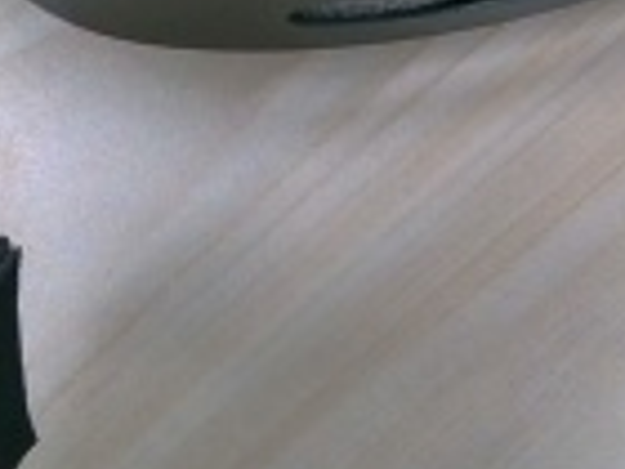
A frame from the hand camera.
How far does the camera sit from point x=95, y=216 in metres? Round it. The depth is 0.15 m.
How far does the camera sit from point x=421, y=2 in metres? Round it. The depth is 0.15 m.
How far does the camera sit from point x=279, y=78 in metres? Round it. The depth is 0.16 m.
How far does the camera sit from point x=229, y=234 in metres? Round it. The depth is 0.15 m.
